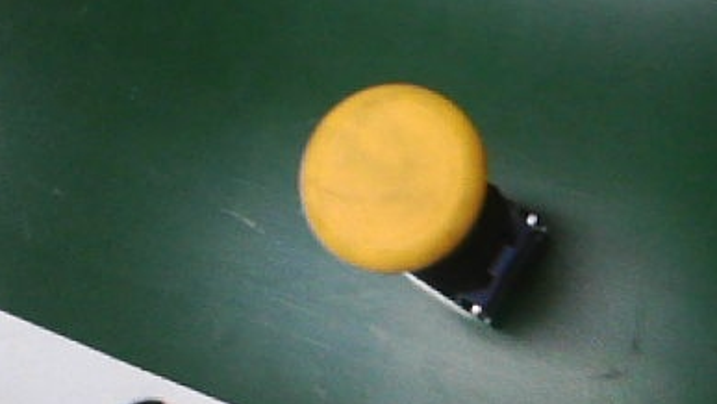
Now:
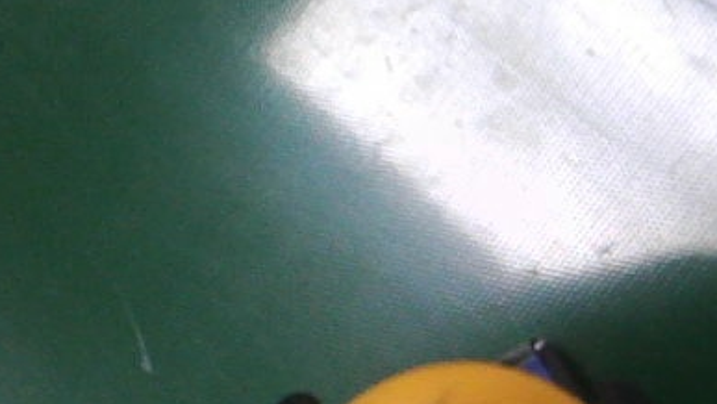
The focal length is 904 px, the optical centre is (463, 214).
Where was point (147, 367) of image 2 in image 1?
out of view
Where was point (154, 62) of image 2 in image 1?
out of view
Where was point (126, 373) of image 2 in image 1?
out of view
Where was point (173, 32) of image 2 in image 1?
out of view
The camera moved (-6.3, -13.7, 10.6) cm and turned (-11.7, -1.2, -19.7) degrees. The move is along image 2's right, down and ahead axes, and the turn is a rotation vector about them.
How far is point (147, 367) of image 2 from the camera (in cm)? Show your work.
Same point in image 1: out of view, so can't triangulate
Depth ≈ 16.8 cm
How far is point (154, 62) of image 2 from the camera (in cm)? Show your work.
Same point in image 1: out of view, so can't triangulate
Depth ≈ 17.2 cm
